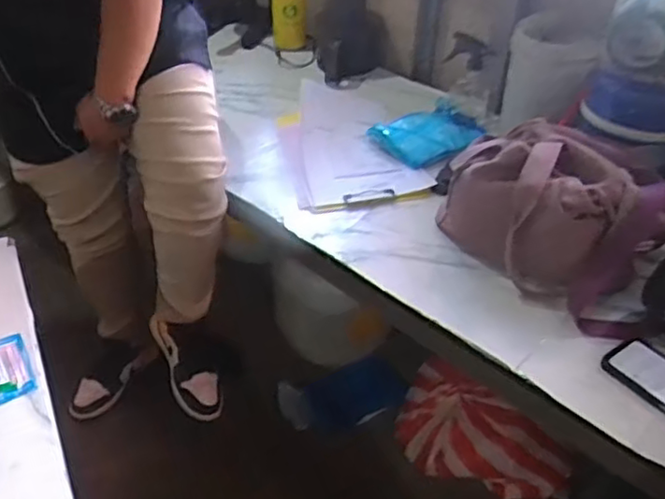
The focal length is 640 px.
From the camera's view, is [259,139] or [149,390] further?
[149,390]

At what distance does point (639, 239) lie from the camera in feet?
3.434

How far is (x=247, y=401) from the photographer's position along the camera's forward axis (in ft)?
5.476

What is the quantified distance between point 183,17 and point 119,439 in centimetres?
110.3

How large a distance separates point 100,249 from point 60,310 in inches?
35.97

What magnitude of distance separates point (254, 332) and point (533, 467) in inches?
29.14

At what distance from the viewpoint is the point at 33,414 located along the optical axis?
800 mm

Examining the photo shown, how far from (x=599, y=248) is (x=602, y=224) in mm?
60

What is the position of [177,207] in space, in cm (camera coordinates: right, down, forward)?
(-28.8, -7.7, 118.3)

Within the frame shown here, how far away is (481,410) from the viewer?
4.808ft

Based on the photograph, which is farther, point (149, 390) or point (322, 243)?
point (149, 390)

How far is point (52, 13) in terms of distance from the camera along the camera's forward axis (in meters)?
1.028

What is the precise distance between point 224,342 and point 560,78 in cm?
100.5

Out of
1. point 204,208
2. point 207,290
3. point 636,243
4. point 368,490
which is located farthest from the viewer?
point 368,490

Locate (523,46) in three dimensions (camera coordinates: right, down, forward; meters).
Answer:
(0.390, -0.417, 1.360)

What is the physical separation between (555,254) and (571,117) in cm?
35.1

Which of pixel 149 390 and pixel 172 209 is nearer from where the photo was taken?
pixel 172 209

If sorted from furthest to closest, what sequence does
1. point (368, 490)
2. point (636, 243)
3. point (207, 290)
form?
point (368, 490) > point (207, 290) > point (636, 243)

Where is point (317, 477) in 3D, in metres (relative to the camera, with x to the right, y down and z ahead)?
(-0.038, 0.566, 1.581)

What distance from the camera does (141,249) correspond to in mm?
1510

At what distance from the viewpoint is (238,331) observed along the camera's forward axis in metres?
1.677

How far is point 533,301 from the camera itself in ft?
3.257

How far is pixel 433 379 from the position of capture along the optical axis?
4.990ft
